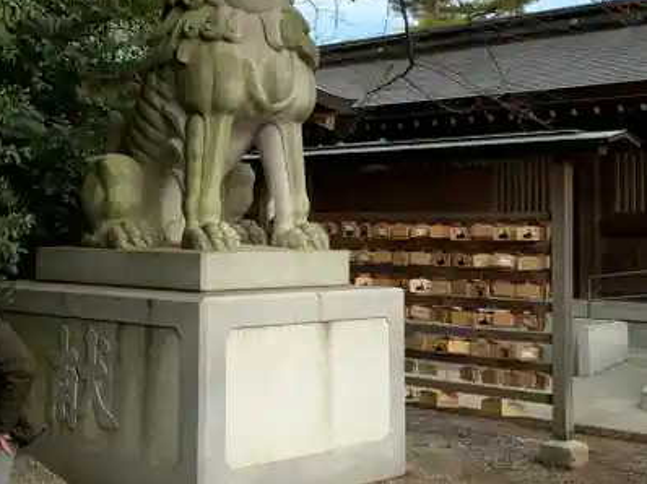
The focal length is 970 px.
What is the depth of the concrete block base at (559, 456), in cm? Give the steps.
Opposite edges: (536, 454), (589, 454)
Actual size ≈ 35.7 cm
Size in the image = 589 − 536 = 53 px
Depth = focal length × actual size / size in the image = 970 × 35.7 / 53 = 653.4 cm
